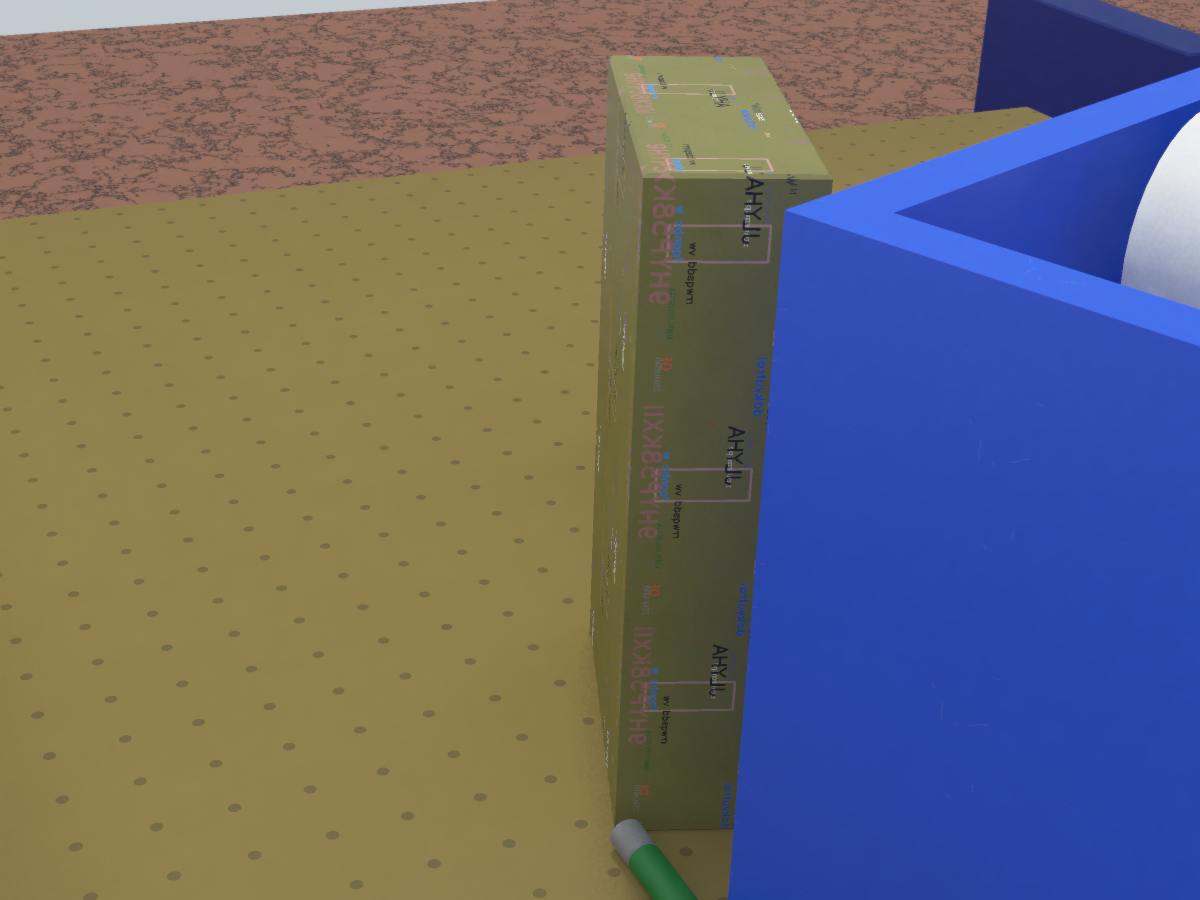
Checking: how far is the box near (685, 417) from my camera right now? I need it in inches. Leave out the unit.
14.7
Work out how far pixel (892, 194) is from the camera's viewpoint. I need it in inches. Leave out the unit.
12.7
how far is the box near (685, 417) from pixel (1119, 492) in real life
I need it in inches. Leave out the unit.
4.5
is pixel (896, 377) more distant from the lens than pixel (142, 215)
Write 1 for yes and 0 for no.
0
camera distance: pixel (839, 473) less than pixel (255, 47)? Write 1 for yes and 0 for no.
1
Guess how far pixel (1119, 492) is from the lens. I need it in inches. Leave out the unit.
11.1
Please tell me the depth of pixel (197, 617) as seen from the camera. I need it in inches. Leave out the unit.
19.8
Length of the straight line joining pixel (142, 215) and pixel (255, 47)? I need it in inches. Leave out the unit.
152.5
